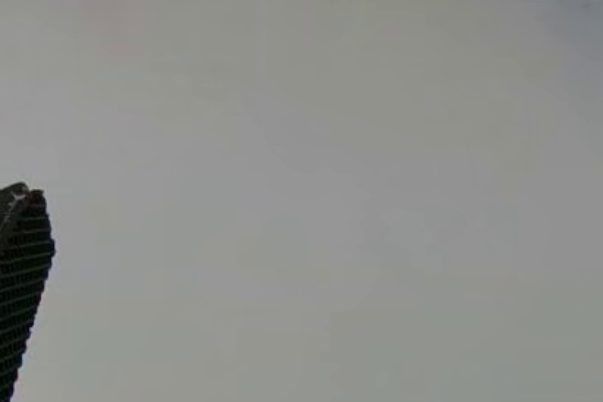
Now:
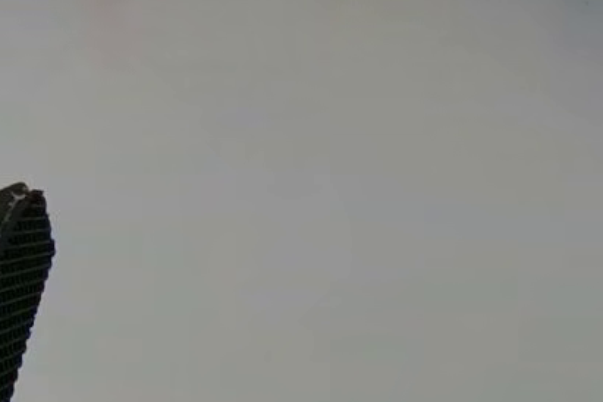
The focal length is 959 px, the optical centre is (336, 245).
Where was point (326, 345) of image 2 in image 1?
[326, 346]
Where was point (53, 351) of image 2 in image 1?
[56, 351]
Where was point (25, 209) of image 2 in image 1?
on the gripper
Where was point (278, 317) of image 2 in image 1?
[278, 318]
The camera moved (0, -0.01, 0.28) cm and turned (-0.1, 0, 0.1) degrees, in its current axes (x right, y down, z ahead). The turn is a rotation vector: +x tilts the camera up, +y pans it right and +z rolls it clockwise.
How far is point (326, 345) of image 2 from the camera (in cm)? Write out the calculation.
Same point in image 1: (326, 346)
Lens distortion: small
Corrected for the turn = (326, 346) rotated by (0.1, 0, -0.1) degrees = (326, 344)
Shift in y = 344 - 345 = -1 px, too small to triangulate
Estimated depth ≈ 30.5 cm
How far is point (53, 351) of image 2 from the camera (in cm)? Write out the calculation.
Same point in image 1: (56, 351)
Lens distortion: small
Corrected for the turn = (56, 351) rotated by (0.1, 0, -0.1) degrees = (56, 350)
Shift in x = 56 - 53 = 3 px, too small to triangulate
Estimated depth ≈ 30.6 cm
